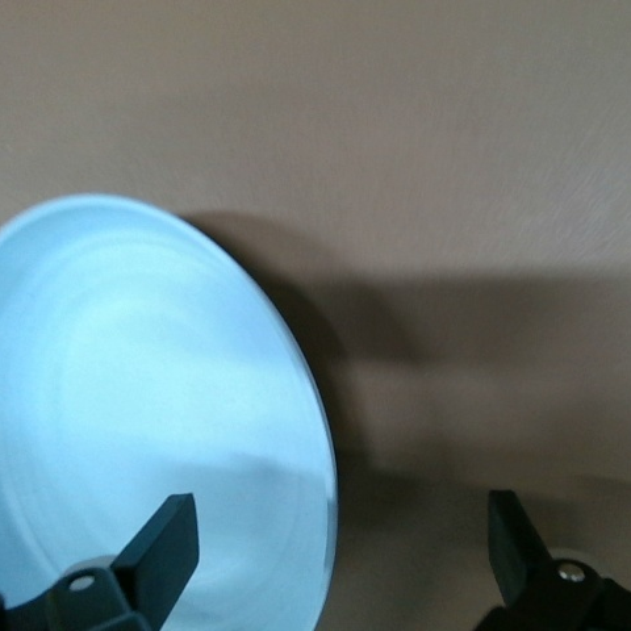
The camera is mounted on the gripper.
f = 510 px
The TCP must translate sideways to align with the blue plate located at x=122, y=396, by 98 mm left.
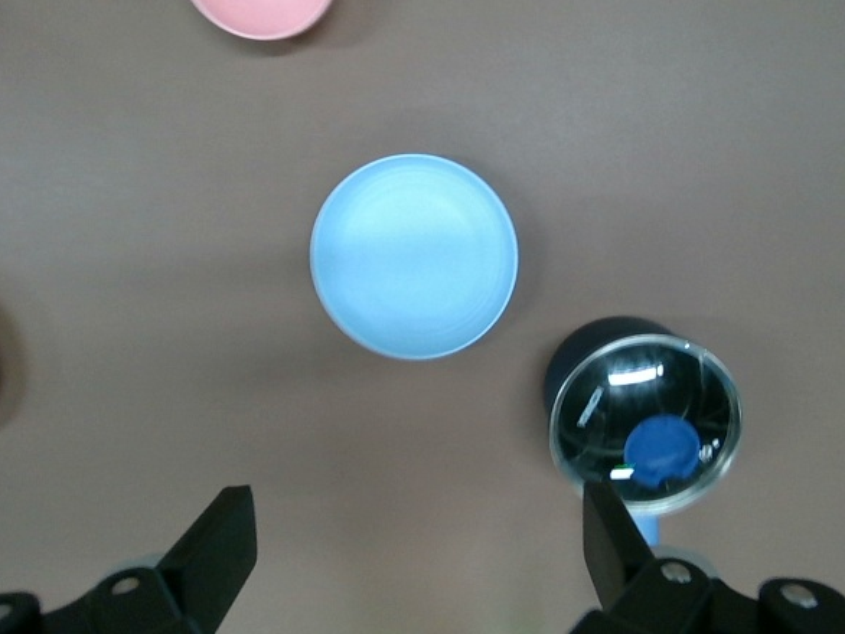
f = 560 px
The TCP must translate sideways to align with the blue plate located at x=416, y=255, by 26 mm left.
